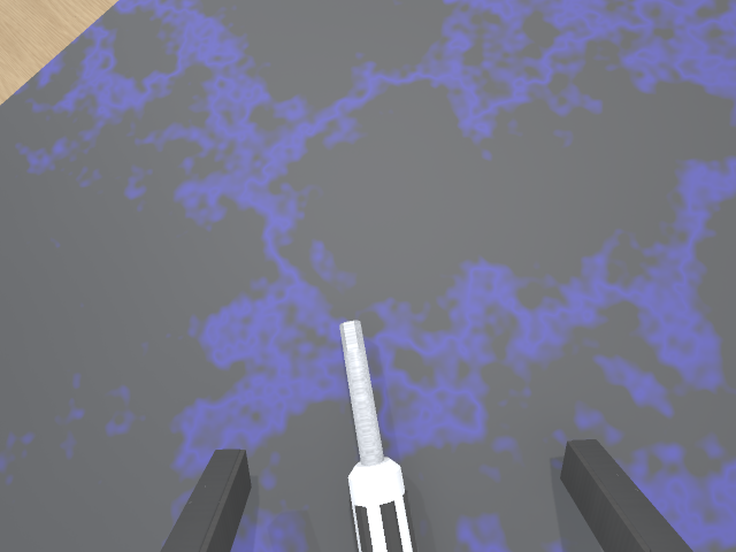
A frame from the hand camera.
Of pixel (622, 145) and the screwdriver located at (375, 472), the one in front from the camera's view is the screwdriver located at (375, 472).
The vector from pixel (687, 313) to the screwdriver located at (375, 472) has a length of 121 mm.
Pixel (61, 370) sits 149 mm from the camera.
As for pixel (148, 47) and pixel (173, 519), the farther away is pixel (148, 47).
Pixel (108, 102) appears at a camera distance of 178 mm.
